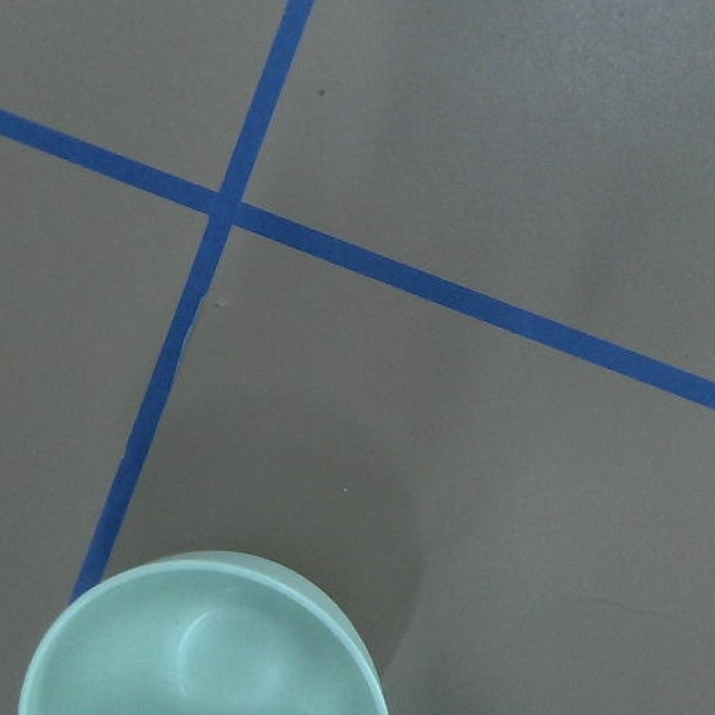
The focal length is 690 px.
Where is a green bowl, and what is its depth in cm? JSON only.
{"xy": [207, 632], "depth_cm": 28.2}
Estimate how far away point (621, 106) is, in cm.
26.4
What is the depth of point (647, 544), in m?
0.275
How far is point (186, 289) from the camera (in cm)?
28.4
